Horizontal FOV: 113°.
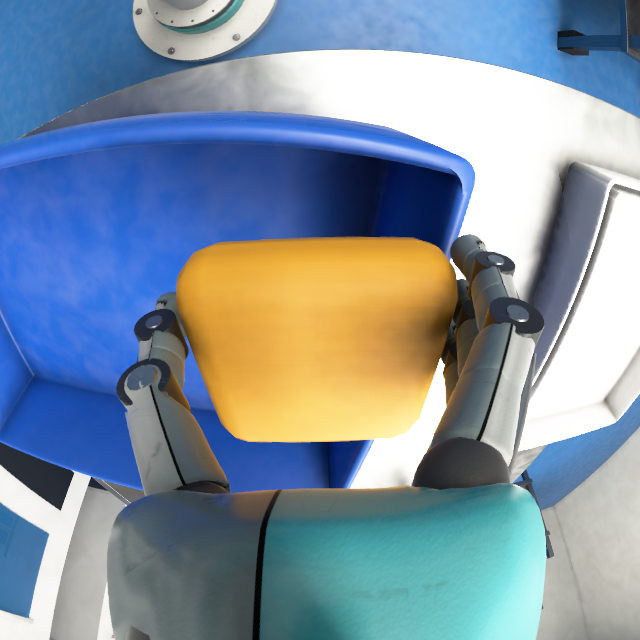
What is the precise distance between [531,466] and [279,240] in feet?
12.40

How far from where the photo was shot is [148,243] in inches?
10.27

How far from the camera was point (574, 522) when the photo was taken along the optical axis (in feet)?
11.57

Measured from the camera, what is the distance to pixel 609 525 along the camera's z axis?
106.64 inches

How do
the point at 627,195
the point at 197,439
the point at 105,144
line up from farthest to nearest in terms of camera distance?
the point at 627,195, the point at 105,144, the point at 197,439

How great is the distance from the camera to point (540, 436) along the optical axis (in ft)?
1.39

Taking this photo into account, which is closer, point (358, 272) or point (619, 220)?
point (358, 272)

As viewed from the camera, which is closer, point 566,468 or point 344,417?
point 344,417

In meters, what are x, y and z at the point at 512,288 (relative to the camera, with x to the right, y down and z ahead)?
(0.054, -0.009, 0.080)

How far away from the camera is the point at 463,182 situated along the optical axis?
110mm

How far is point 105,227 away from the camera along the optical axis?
247mm

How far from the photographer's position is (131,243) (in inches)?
10.21

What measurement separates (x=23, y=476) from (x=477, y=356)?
269.7cm

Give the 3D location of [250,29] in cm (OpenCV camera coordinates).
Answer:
(-20.8, -86.9, 67.7)

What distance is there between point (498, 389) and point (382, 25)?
115.0 centimetres

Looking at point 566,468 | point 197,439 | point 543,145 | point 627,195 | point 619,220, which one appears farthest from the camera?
point 566,468

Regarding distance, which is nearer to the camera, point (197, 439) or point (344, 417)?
point (197, 439)

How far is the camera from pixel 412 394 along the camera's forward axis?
0.12 m

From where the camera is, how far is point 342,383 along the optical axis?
117 millimetres

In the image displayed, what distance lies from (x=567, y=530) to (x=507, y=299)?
670.7cm

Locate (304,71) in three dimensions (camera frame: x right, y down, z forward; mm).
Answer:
(-11, -180, 187)

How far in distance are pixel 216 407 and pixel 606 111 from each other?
0.40 meters

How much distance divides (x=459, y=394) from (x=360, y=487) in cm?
63.9
